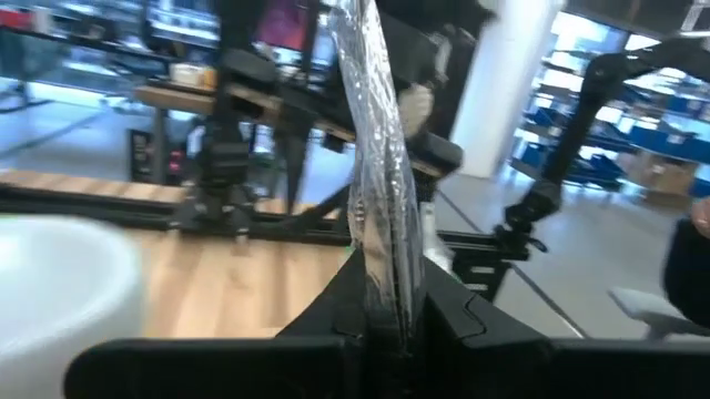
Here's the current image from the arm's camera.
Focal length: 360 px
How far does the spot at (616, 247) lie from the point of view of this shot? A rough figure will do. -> About 3.4 meters.
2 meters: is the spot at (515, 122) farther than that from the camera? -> Yes.
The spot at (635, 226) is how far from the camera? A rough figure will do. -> About 4.2 meters.
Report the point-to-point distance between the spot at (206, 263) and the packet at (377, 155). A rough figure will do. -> About 0.5 meters.
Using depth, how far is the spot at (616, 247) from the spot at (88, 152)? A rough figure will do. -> About 4.8 meters.
